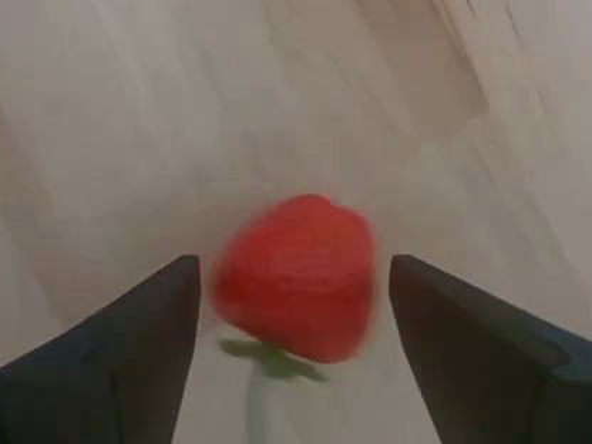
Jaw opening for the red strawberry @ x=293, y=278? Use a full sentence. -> The physical width of the red strawberry @ x=293, y=278 comes out to 3.9 centimetres.
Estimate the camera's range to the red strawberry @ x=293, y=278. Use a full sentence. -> The range from the camera to the red strawberry @ x=293, y=278 is 10.7 centimetres.
